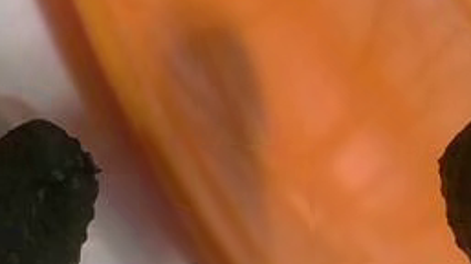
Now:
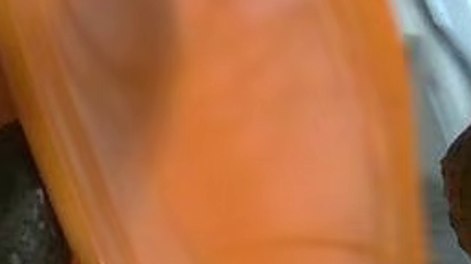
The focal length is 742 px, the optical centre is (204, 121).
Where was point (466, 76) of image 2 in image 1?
out of view
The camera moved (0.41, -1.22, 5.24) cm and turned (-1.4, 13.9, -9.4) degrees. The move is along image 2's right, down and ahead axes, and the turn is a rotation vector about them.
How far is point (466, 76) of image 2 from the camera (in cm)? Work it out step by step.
Same point in image 1: out of view, so can't triangulate
Estimated depth ≈ 49.1 cm
